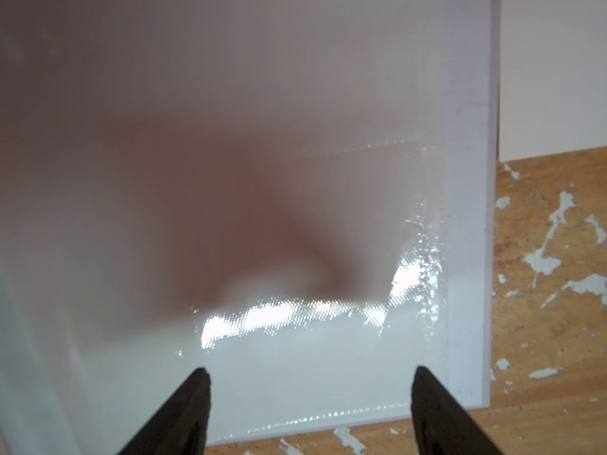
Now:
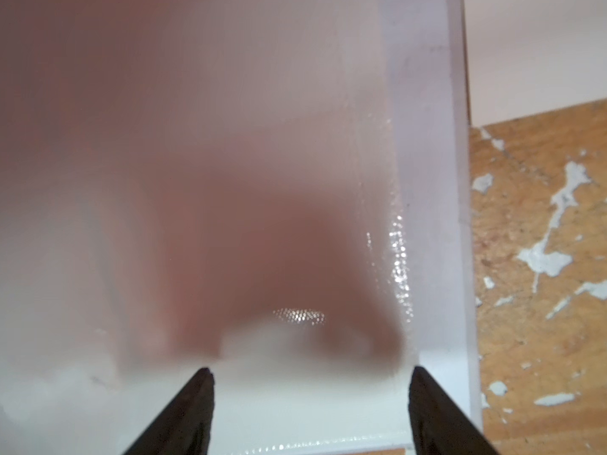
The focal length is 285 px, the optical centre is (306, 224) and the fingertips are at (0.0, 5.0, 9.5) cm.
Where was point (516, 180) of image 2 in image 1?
[526, 202]
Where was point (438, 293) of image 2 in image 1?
[466, 285]
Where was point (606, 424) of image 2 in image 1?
[579, 393]
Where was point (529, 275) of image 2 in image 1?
[531, 274]
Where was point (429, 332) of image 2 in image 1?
[457, 317]
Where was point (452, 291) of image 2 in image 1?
[476, 285]
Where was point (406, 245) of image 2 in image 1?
[445, 247]
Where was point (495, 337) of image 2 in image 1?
[504, 322]
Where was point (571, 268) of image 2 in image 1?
[560, 270]
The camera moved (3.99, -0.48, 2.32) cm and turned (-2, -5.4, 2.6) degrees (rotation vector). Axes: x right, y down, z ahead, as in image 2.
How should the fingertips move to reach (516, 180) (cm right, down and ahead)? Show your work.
In image 1: (526, 202)
Lens distortion: small
Corrected for the turn = (526, 202) rotated by (2, 5.4, -2.6) degrees = (572, 178)
Disparity in x = 572 - 516 = 56 px
Pixels from centre = 572 - 306 = 266 px
Depth = (focal length × move right - pixels from centre × move ahead) / disparity = (285 × 3.99 - 266 × 2.32) / 56 = (1137.15 - 617.12) / 56 = 520.03 / 56 = 9.3 cm
Right of the camera = (x - centre x) × depth / focal length = (516 - 306) × 9.3 / 285 = 6.9 cm
Down from the camera = (y - centre y) × depth / focal length = (180 - 224) × 9.3 / 285 = -1.4 cm
From the fingertips = (right, down, depth) - fingertips = (6.9, -1.4, 9.3) - (0.0, 5.0, 9.5) = (6.9, -6.4, -0.2) cm
Between the fingers? no
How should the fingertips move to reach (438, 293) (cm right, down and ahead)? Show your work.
In image 1: (466, 285)
Lens distortion: small
Corrected for the turn = (466, 285) rotated by (2, 5.4, -2.6) degrees = (505, 270)
Disparity in x = 505 - 438 = 67 px
Pixels from centre = 505 - 306 = 199 px
Depth = (focal length × move right - pixels from centre × move ahead) / disparity = (285 × 3.99 - 199 × 2.32) / 67 = (1137.15 - 461.68) / 67 = 675.47 / 67 = 10.1 cm
Right of the camera = (x - centre x) × depth / focal length = (438 - 306) × 10.1 / 285 = 4.7 cm
Down from the camera = (y - centre y) × depth / focal length = (293 - 224) × 10.1 / 285 = 2.4 cm
From the fingertips = (right, down, depth) - fingertips = (4.7, 2.4, 10.1) - (0.0, 5.0, 9.5) = (4.7, -2.6, 0.6) cm
Between the fingers? no
